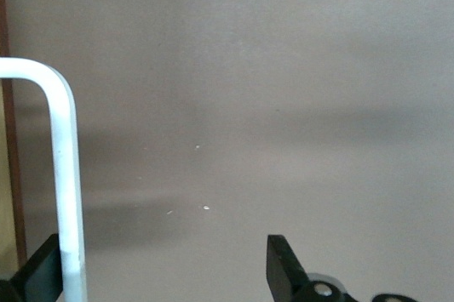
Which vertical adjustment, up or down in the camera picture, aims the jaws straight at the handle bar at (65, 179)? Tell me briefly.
Up, as the camera sees it.
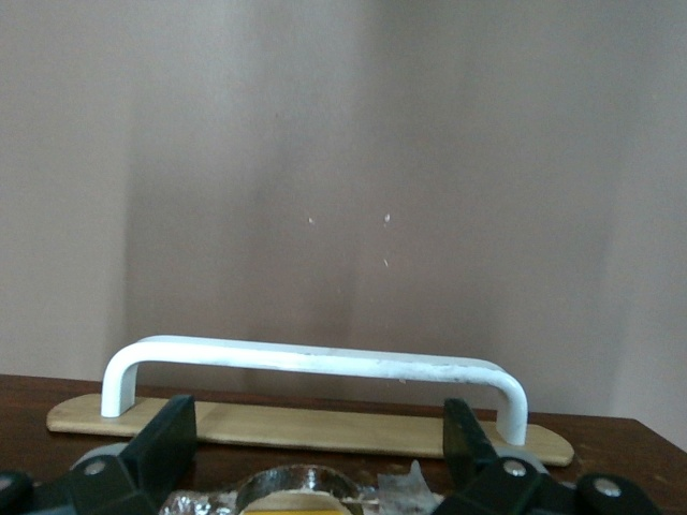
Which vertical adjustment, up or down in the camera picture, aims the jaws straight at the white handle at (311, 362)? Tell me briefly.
Up, as the camera sees it.
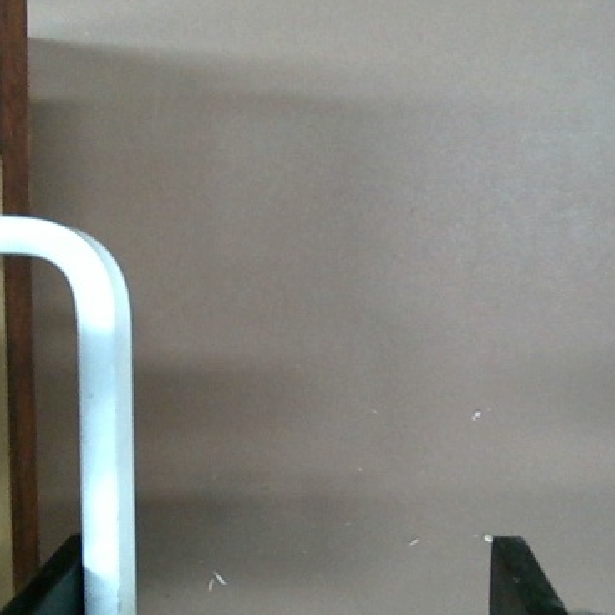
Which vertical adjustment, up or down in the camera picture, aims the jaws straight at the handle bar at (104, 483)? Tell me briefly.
Up, as the camera sees it.
